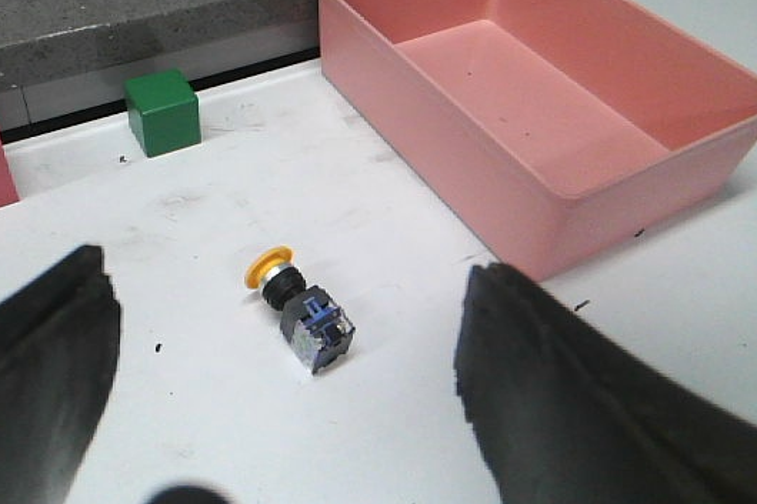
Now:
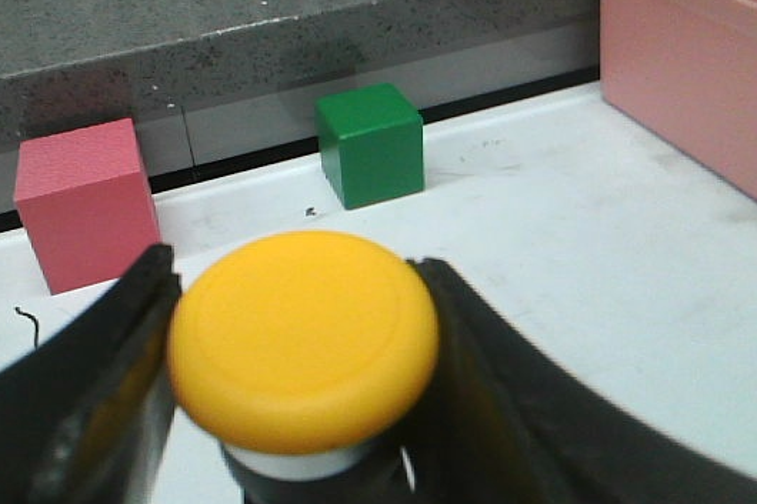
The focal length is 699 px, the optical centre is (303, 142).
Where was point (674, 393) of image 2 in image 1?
[325, 262]
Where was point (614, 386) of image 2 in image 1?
[296, 260]
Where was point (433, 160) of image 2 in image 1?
[208, 120]
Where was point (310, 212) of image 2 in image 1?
[122, 159]
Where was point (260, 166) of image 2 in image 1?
[84, 122]
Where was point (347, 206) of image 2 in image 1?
[148, 154]
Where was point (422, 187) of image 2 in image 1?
[199, 140]
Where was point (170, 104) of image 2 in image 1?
[14, 85]
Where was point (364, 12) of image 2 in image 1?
[158, 19]
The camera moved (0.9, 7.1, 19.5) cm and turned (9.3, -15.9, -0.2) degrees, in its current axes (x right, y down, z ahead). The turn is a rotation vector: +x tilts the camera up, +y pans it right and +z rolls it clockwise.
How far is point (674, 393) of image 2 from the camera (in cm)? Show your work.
Match in image 1: (325, 262)
Lens distortion: small
Without the rotation = (325, 262) rotated by (-9.3, 15.9, 0.2) degrees = (531, 394)
Shift in x = 531 − 674 = -143 px
Pixels from centre = 531 − 303 = 228 px
Depth = (focal length × move right − pixels from centre × move ahead) ÷ shift = (699 × 0.9 − 228 × 19.5) ÷ (-143) = (629.1 − 4446) ÷ (-143) = -3816.9 ÷ (-143) = 26.7 cm
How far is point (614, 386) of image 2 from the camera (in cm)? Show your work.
Match in image 1: (296, 260)
Lens distortion: small
Without the rotation = (296, 260) rotated by (-9.3, 15.9, 0.2) degrees = (498, 389)
Shift in x = 498 − 614 = -116 px
Pixels from centre = 498 − 303 = 195 px
Depth = (focal length × move right − pixels from centre × move ahead) ÷ shift = (699 × 0.9 − 195 × 19.5) ÷ (-116) = (629.1 − 3802.5) ÷ (-116) = -3173.4 ÷ (-116) = 27.4 cm
